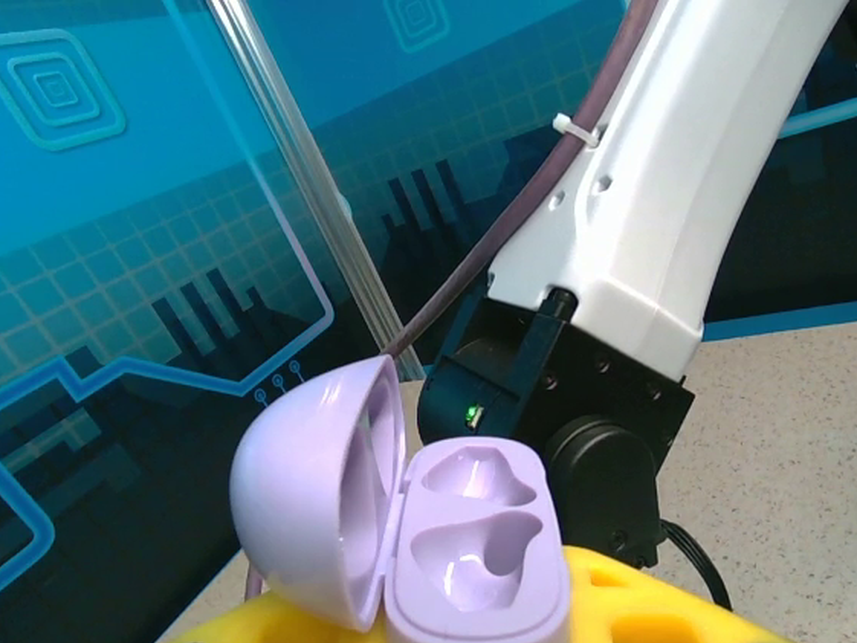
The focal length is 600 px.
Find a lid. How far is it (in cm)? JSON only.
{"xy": [316, 469], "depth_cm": 5.8}
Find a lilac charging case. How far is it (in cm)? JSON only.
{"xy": [449, 541], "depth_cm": 7.1}
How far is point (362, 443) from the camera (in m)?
0.07
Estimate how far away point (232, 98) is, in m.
0.81
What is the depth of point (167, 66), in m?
0.74
